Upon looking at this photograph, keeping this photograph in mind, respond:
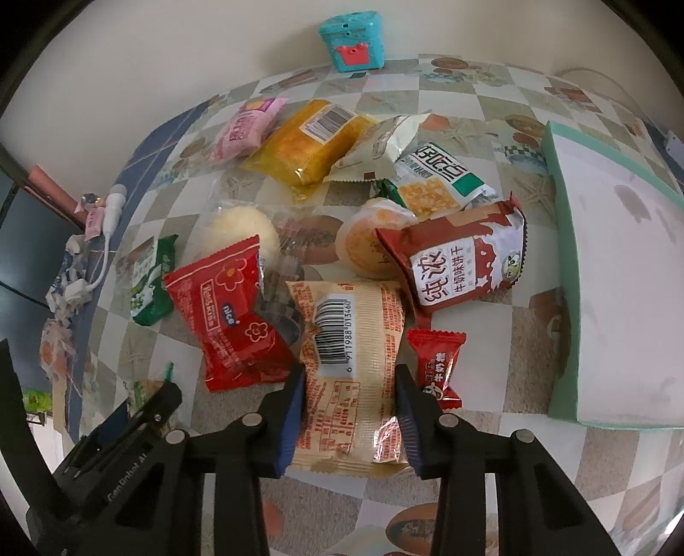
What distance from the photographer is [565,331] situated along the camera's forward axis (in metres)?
0.112

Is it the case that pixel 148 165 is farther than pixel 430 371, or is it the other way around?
pixel 148 165

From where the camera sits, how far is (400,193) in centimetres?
14.6

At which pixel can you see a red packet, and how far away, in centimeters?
(230, 312), 12.5 centimeters

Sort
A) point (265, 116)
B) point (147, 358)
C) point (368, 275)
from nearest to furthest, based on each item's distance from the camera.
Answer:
point (368, 275)
point (147, 358)
point (265, 116)

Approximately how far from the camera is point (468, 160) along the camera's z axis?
0.172 metres

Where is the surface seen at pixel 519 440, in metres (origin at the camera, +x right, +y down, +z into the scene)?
(0.054, 0.043, 0.060)

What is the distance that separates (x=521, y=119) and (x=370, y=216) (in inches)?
9.02

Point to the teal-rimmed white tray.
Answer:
[627,299]

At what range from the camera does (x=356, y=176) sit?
0.526 ft

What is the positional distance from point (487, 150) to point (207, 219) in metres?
0.261

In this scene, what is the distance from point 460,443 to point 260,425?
0.061m

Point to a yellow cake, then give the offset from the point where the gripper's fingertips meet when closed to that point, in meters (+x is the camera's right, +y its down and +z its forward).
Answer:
(312, 141), offset (-0.026, -0.153, 0.037)

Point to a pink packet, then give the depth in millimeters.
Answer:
(248,129), 208 millimeters

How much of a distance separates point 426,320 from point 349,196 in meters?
0.108

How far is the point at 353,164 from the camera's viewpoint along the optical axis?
0.160 metres

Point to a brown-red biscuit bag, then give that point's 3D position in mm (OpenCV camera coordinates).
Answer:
(462, 261), at (54, -19, 113)

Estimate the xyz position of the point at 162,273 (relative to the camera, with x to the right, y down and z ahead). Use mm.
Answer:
(-164, -24, 192)

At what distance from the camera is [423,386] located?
0.120 m

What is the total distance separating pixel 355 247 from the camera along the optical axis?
0.461ft

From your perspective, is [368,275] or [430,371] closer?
[430,371]

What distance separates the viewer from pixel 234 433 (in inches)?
2.65

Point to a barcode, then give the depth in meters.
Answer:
(349, 334), 0.112 meters
